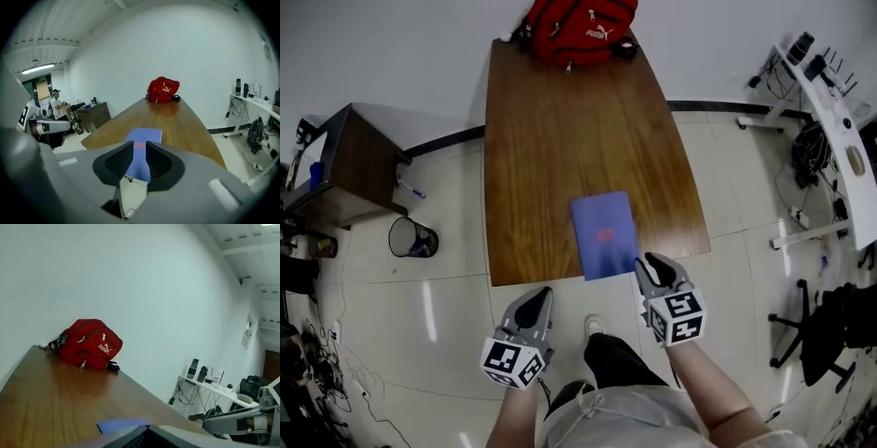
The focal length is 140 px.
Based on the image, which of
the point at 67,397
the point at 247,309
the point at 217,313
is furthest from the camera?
the point at 247,309

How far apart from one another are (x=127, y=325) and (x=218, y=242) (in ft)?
6.709

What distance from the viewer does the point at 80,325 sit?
2.707 feet

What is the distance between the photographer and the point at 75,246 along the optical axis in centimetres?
89.1

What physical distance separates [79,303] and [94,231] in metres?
0.566

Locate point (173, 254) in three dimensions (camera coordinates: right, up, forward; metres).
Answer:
(0.334, 0.852, 1.375)

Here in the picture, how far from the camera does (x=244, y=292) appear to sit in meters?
2.332

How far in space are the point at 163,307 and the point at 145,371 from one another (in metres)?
0.650

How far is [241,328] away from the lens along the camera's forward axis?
2.198 m

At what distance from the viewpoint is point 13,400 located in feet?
0.799

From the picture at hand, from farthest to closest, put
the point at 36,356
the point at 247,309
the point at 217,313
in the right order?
the point at 247,309 → the point at 217,313 → the point at 36,356

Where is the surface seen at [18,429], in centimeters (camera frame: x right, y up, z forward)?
(-22.2, -15.9, 17.1)

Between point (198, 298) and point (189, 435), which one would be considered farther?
point (198, 298)

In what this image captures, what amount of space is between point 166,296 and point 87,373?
1074 millimetres

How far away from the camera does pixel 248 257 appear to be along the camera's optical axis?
1.911 m

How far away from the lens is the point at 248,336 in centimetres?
239.5

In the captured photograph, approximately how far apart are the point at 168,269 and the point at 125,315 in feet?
2.202

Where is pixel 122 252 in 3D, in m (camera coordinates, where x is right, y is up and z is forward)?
(-0.139, 0.682, 1.089)

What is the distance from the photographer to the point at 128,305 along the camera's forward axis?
46.30 inches

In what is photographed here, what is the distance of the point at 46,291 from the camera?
83.4cm

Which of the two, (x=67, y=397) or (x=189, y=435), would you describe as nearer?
(x=189, y=435)

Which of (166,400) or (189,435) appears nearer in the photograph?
(189,435)

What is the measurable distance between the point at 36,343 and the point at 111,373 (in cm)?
55.4
